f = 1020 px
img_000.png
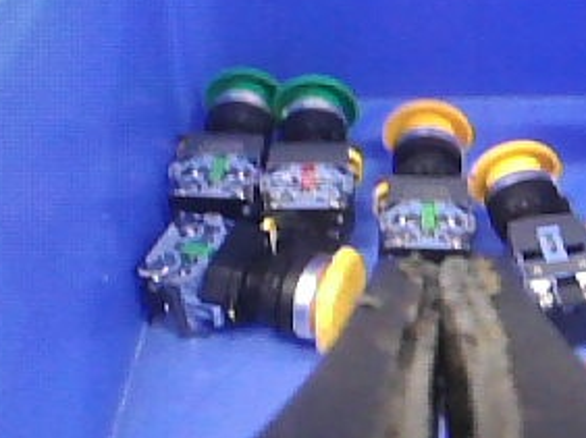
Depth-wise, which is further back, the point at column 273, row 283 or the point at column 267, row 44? point at column 267, row 44
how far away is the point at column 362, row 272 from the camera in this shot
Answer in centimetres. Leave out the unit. 37.7
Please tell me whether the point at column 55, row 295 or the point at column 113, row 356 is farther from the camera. point at column 113, row 356
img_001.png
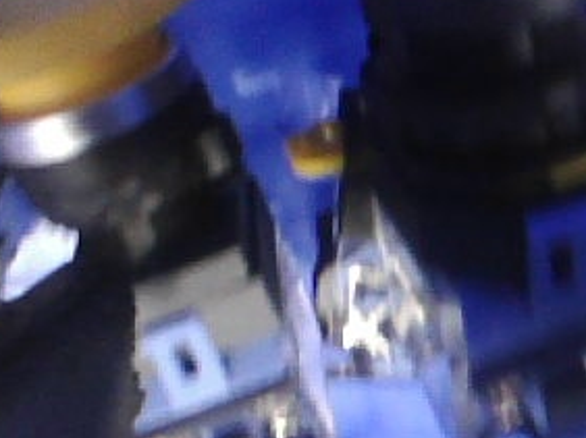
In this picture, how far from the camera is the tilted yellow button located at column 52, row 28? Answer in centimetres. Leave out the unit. 12.6
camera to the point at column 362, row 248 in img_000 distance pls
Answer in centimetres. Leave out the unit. 41.5
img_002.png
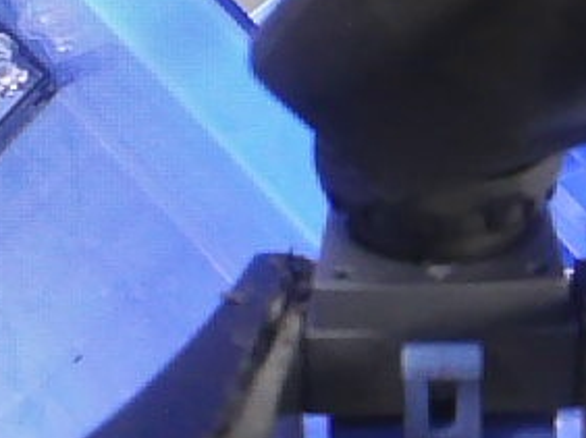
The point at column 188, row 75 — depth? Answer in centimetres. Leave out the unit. 20.4
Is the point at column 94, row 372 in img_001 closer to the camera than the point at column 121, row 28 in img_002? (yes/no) Yes
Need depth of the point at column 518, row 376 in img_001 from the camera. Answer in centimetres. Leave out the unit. 12.9
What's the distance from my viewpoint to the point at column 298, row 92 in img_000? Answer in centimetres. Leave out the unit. 44.0
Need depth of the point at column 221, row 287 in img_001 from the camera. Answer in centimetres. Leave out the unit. 13.5
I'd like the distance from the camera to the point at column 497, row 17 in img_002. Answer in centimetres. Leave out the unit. 8.9
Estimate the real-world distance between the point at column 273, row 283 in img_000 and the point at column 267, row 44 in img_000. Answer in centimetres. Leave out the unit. 13.6
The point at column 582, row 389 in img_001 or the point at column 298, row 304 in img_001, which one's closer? point at column 582, row 389 in img_001
